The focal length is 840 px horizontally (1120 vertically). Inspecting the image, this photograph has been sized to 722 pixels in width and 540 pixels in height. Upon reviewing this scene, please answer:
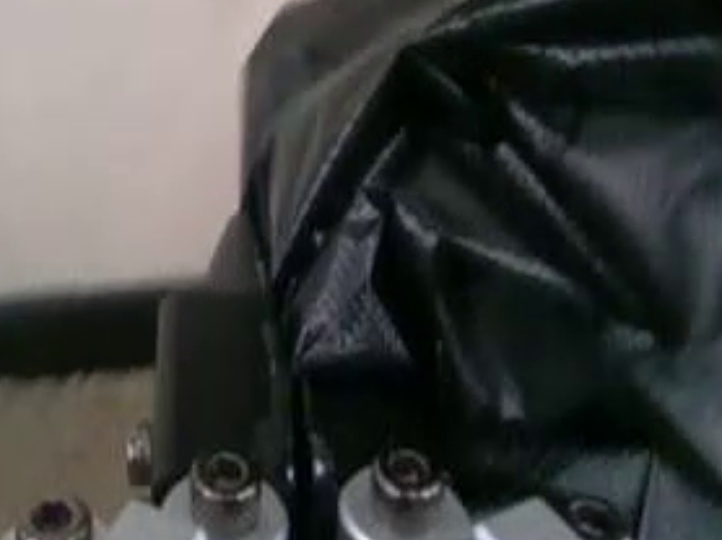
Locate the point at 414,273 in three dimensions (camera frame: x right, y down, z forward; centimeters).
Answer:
(0.7, 0.0, 11.8)

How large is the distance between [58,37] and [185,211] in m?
0.115

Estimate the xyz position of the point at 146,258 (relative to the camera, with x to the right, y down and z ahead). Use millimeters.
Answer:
(-127, -5, 489)

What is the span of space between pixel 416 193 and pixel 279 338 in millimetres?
24

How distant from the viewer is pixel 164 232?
0.486 meters

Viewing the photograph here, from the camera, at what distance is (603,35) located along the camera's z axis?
0.393 feet

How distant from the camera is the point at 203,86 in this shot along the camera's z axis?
45.1 cm

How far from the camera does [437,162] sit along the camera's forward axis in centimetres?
12.2

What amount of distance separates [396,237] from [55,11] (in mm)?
328

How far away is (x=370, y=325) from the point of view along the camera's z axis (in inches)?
4.58

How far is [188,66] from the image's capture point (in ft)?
1.446

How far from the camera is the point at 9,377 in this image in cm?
47.9

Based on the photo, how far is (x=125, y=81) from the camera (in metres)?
0.429

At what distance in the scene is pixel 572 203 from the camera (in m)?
0.121

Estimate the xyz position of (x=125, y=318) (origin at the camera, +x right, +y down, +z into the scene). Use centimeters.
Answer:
(-14.3, 2.2, 49.6)
